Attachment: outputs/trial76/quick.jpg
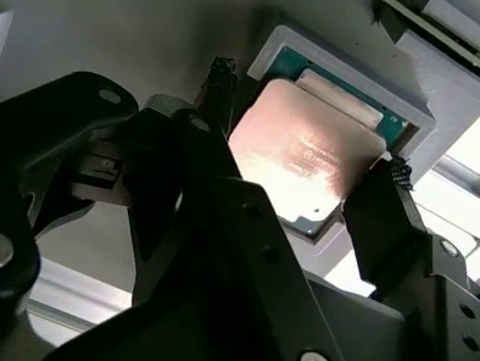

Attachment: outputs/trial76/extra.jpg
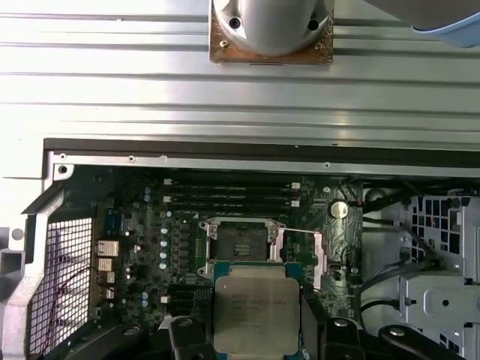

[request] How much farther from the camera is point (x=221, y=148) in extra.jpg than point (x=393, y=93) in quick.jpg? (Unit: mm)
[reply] 69
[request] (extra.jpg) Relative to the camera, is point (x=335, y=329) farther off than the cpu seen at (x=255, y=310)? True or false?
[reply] False.
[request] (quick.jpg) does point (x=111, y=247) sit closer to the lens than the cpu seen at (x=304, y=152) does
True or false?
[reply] False.
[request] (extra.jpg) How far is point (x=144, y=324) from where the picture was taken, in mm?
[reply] 351
